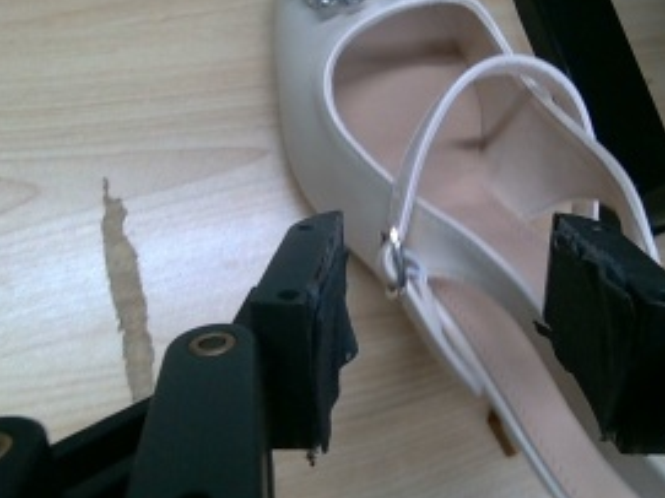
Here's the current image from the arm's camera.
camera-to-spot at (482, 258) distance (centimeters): 10.8
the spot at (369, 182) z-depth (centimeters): 13.8
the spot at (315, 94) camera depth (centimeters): 16.0
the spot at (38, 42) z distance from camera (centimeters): 18.6
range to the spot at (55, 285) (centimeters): 17.2
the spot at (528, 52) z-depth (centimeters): 21.7
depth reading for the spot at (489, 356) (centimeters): 11.2
